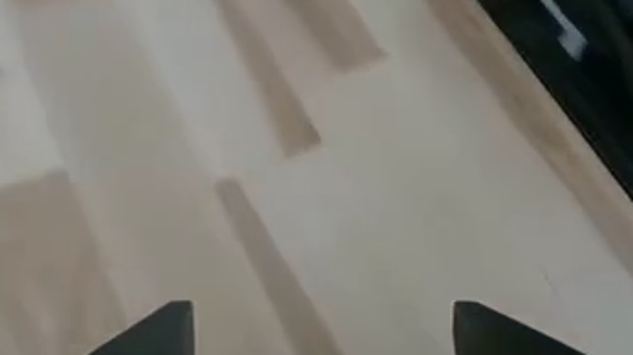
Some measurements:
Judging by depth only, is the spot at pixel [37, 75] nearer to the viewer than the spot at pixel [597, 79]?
yes
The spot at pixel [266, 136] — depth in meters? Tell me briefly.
Looks like 0.220 meters.
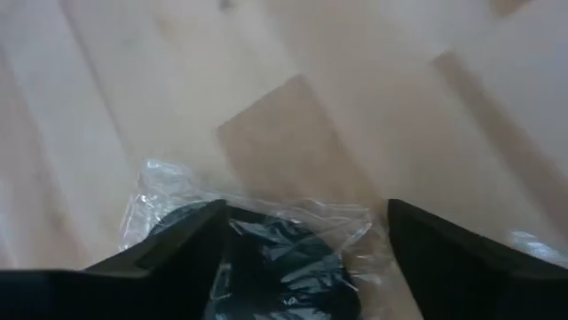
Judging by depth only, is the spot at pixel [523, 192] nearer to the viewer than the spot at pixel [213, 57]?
yes
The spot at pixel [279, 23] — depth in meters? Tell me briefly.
Looks like 0.106 meters.
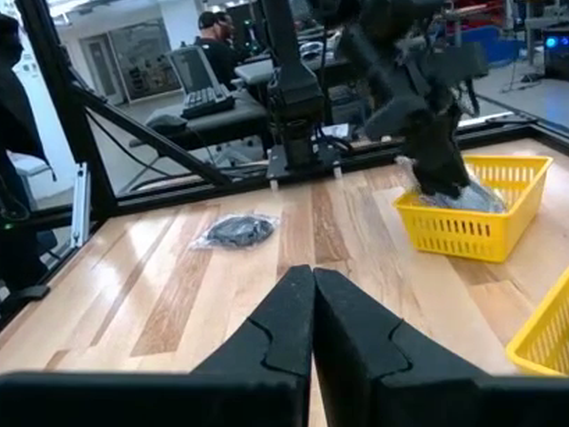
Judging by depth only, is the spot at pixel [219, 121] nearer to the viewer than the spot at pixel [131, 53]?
yes
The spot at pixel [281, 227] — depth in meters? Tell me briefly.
Looks like 0.613 meters.
